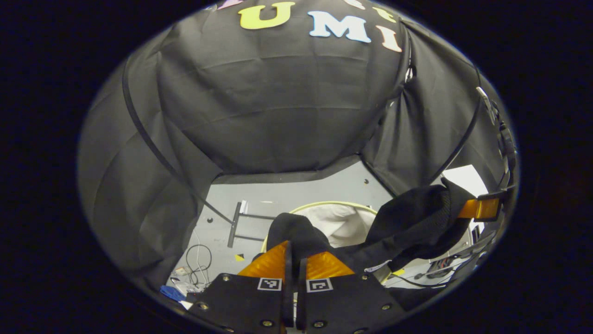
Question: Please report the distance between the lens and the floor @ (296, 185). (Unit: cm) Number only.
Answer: 91.7

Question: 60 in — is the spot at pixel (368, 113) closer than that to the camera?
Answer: yes

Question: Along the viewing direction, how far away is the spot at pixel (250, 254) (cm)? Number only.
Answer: 62.5

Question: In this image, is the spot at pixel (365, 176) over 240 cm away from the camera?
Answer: no

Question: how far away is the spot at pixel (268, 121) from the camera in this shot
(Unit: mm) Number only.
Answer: 701

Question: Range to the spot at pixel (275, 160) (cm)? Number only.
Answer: 89.4

